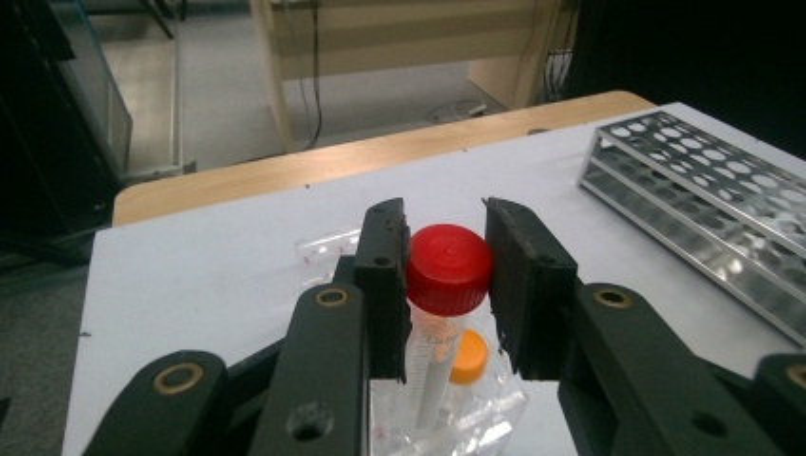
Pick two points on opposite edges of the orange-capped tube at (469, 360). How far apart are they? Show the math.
Real size ≈ 2.0 cm
Edge pixels: (462, 384), (478, 335)
Size in the image = √((478 − 462)² + (384 − 335)²) = 52 px
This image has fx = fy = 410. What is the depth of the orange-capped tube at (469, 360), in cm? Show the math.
Distance = focal length × real size ÷ size in the image = 410 × 2.0 ÷ 52 = 15.8 cm
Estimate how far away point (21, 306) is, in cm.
112.3
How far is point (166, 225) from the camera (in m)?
0.40
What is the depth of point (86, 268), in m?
1.24
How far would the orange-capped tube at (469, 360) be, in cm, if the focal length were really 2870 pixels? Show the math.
Distance = focal length × real size ÷ size in the image = 2870 × 2.0 ÷ 52 = 110.4 cm
